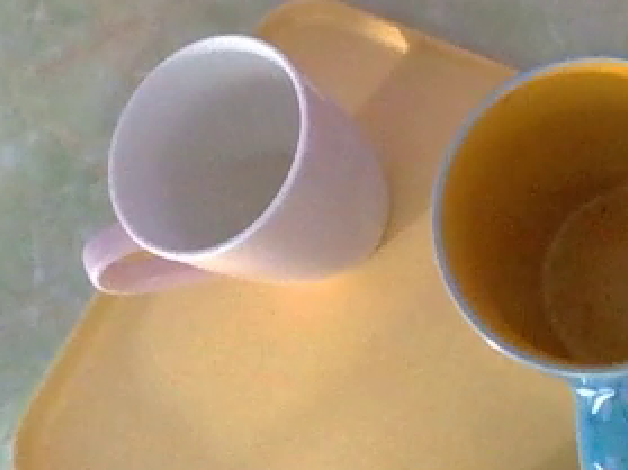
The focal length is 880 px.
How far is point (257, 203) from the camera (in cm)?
38.1
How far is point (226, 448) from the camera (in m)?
0.37
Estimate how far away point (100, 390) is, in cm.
40.5
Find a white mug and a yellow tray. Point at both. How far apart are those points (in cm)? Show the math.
White mug: pixel (241, 176), depth ≈ 36.8 cm
Yellow tray: pixel (232, 435), depth ≈ 37.0 cm
Gap in the image plane ≈ 11.0 cm
Depth gap = 37.0 − 36.8 = 0.2 cm
Total distance = √(gap in the image plane² + depth gap²) = √(11.0² + 0.2²) = 11.0 cm
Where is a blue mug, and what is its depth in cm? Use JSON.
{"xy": [597, 214], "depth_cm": 33.0}
